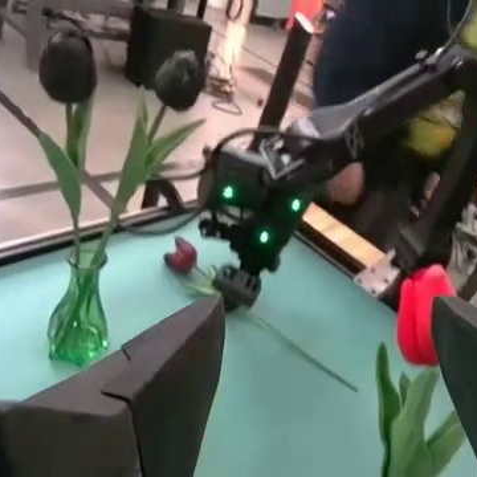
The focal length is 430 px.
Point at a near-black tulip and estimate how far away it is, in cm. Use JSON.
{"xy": [66, 61], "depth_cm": 26.6}
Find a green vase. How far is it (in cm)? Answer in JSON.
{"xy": [77, 330], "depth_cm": 44.7}
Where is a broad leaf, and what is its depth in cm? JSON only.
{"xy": [62, 167], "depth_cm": 32.3}
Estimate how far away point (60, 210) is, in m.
2.013
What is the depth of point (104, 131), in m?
2.751
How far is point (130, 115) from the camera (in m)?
3.081
